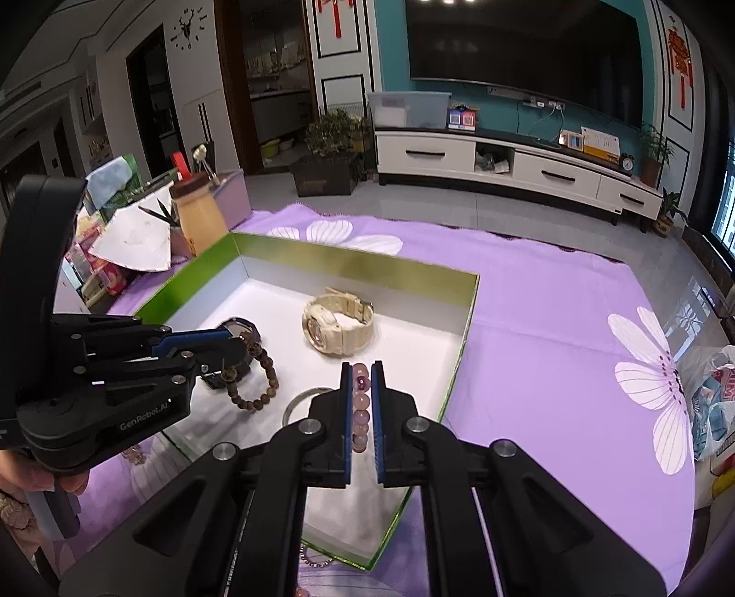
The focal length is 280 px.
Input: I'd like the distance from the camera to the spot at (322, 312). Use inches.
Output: I'd estimate 9.2 inches.
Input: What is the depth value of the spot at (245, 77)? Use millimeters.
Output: It's 1879 millimeters away.
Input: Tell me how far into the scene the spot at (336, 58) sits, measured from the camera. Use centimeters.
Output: It's about 143.6 centimeters away.
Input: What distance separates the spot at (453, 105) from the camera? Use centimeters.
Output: Roughly 138.6 centimeters.
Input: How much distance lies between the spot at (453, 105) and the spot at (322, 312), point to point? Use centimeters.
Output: ~176.8 centimeters
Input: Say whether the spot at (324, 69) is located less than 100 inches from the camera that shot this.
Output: Yes.
